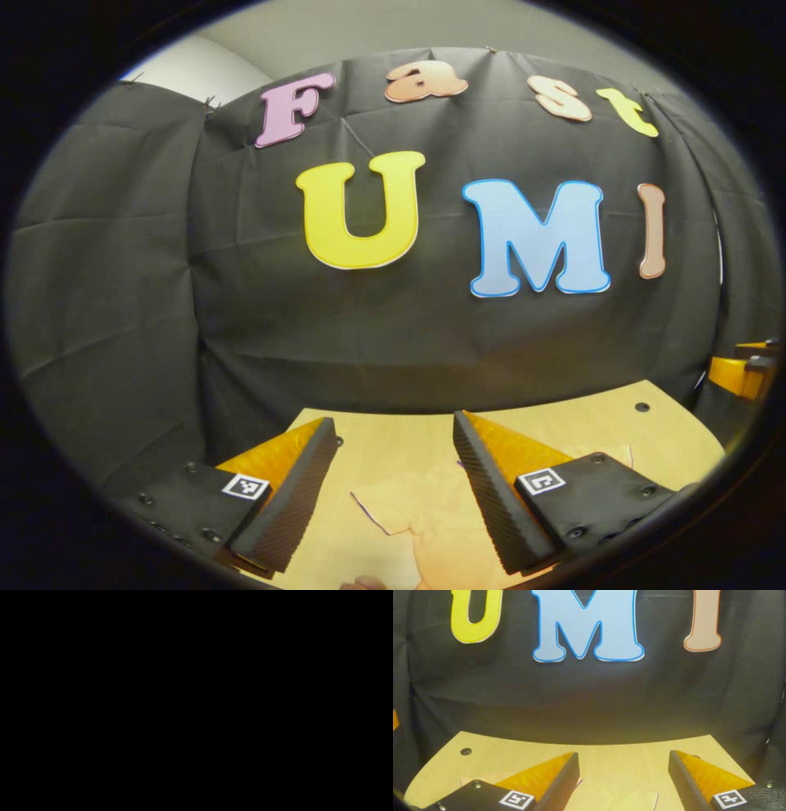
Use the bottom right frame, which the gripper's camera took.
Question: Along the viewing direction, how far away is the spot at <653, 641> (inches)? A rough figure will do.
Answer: About 23 in.

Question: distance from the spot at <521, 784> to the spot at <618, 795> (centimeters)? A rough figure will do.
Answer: About 46 cm.

